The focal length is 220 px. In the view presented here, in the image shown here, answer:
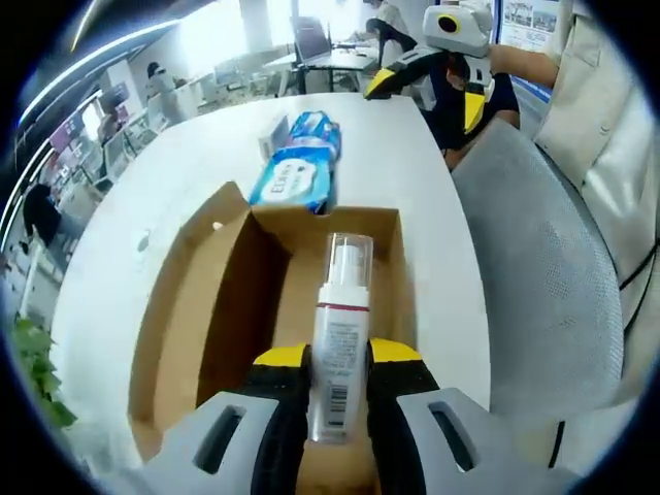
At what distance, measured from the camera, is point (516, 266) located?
23.8cm

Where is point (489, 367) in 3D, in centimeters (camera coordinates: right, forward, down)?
(17.9, 18.2, 14.4)

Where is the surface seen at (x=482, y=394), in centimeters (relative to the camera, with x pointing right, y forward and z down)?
(16.6, 16.6, 17.1)

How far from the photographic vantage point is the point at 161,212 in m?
0.359

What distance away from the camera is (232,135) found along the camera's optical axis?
1.698ft

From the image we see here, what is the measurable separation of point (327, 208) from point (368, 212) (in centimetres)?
13.5

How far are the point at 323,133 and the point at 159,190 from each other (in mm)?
443

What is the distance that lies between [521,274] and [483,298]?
7.6 cm

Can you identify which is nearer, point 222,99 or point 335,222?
point 335,222

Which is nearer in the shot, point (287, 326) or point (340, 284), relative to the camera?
point (340, 284)

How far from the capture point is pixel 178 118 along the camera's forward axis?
224.2cm

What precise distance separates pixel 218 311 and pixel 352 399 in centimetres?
13.0

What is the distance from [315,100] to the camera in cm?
62.3

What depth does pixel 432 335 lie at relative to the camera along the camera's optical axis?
215 mm

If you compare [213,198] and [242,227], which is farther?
[213,198]

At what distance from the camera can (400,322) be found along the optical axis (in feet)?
0.509

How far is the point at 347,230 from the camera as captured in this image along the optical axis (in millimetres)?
228

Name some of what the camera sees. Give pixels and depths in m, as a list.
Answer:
- blue wipes pack (297, 176): 0.314 m
- white pump bottle (339, 351): 0.097 m
- open cardboard shoe box (221, 309): 0.163 m
- white table (174, 176): 0.434 m
